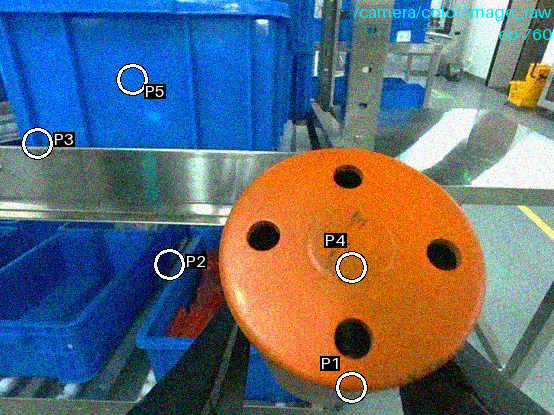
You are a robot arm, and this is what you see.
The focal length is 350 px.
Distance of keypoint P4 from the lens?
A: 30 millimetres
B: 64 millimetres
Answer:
B: 64 millimetres
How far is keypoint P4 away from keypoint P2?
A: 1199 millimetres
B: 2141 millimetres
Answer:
A: 1199 millimetres
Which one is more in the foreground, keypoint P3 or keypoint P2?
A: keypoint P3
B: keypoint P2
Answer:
A: keypoint P3
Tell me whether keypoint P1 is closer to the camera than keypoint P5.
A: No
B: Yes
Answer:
B: Yes
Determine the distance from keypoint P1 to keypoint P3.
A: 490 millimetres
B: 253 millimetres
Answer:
A: 490 millimetres
